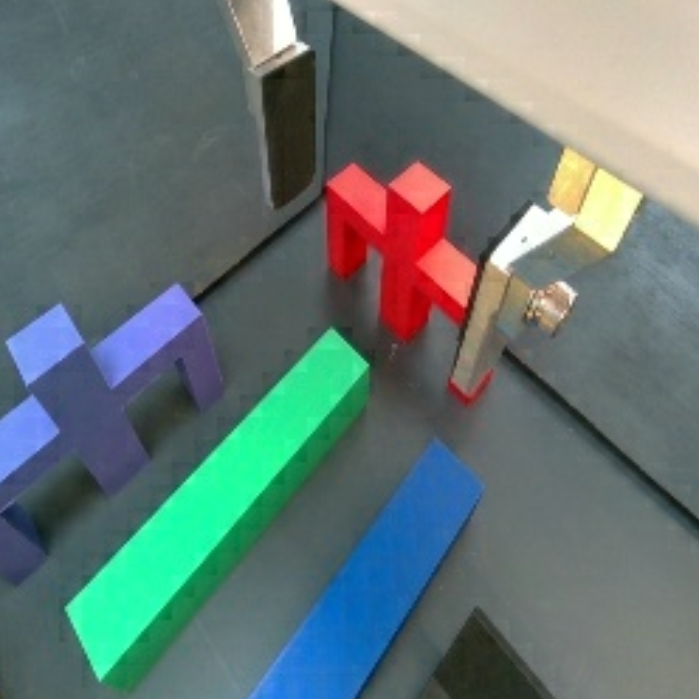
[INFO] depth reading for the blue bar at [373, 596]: 228 millimeters
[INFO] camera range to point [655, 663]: 250 millimeters
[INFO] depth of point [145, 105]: 341 millimeters
